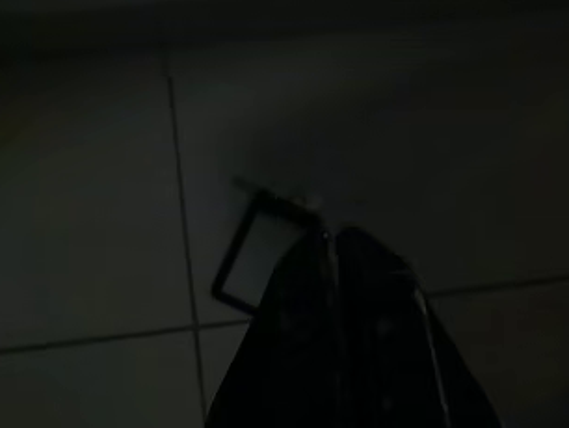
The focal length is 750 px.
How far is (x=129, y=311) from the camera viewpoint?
0.667 meters

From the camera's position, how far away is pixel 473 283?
70.2 centimetres

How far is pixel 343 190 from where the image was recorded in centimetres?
70.6

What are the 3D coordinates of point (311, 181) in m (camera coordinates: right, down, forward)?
(0.026, -0.031, 0.705)

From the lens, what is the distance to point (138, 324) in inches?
26.23

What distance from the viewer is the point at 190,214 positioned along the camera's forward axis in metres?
0.687

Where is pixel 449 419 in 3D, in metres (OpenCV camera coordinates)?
(0.015, 0.019, 0.071)

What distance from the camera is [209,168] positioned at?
27.48 inches

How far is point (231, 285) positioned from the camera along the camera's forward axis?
679 mm

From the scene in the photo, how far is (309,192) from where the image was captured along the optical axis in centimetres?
70.3

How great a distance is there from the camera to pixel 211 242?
684mm
